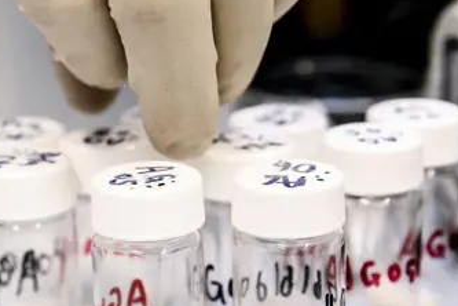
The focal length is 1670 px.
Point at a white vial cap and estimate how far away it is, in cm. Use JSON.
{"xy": [147, 201], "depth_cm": 36.3}
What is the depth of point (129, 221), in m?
0.37
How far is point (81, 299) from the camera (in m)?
0.42
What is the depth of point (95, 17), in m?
0.38
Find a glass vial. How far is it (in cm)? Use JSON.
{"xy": [147, 291], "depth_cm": 40.3}
